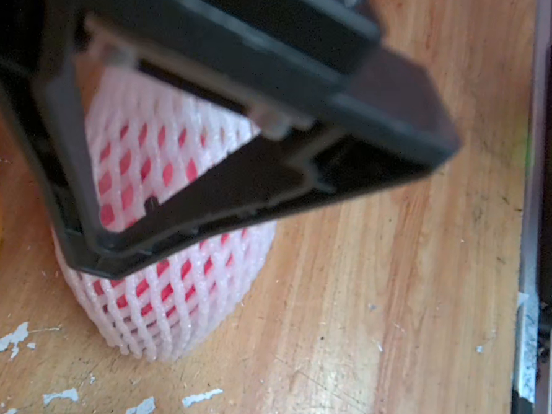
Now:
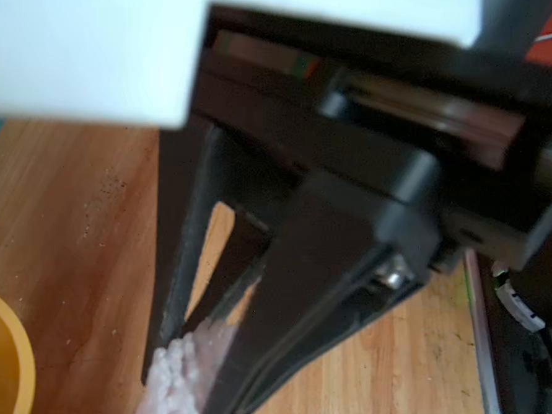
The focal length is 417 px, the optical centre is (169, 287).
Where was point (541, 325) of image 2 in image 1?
out of view
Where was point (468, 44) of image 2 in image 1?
out of view
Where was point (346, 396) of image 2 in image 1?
[363, 248]
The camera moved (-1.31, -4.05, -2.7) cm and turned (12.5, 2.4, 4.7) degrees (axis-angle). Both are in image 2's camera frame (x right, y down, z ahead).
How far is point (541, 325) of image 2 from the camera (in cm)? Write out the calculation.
Same point in image 1: out of view, so can't triangulate
Depth by eye ~ 28.7 cm
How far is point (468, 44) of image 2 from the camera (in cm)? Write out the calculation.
Same point in image 1: out of view, so can't triangulate
Depth by eye ~ 7.8 cm
